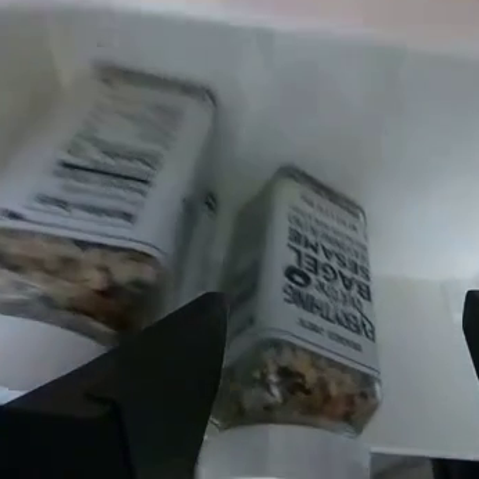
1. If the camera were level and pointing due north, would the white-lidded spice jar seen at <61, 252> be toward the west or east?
West
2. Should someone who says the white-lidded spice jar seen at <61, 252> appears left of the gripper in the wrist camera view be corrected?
No
